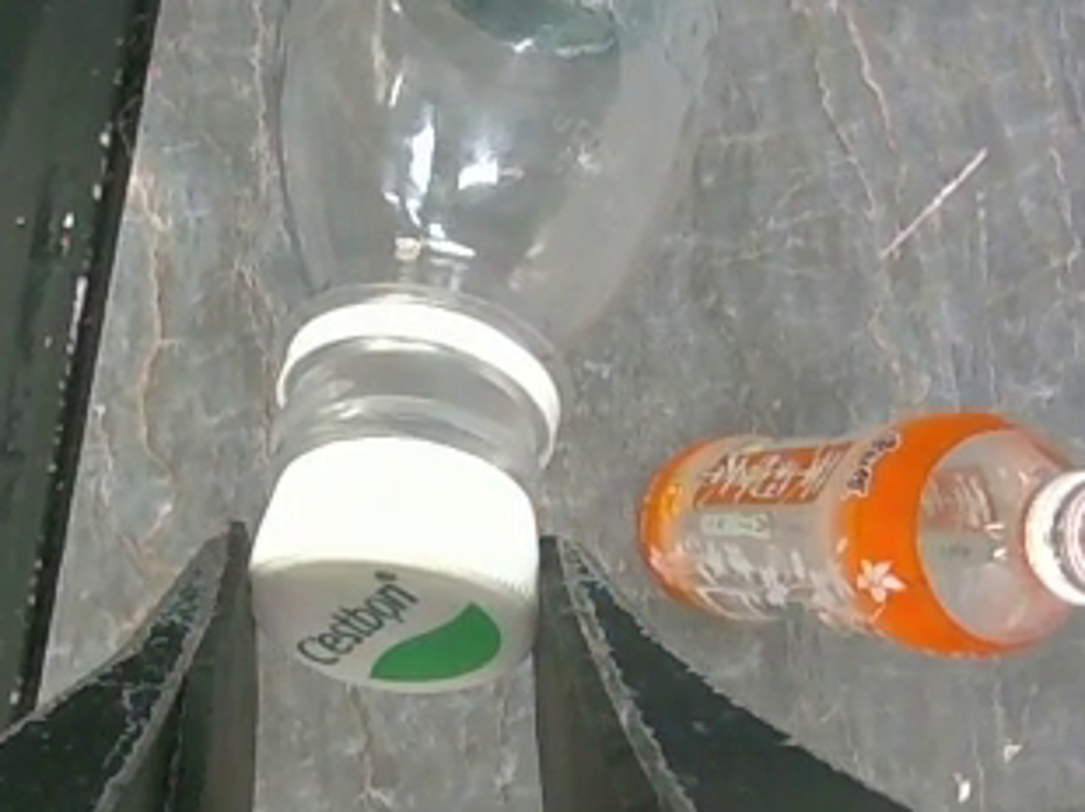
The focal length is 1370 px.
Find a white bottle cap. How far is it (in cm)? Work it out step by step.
Location: (393, 568)
Opposite edges: (253, 565), (537, 565)
Apparent size = 537 − 253 = 284 px
Actual size ≈ 2.8 cm
Distance = focal length × actual size ÷ apparent size = 1370 × 2.8 ÷ 284 = 13.5 cm
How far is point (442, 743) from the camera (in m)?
0.482
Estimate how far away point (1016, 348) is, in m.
0.549
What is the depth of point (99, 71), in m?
0.474
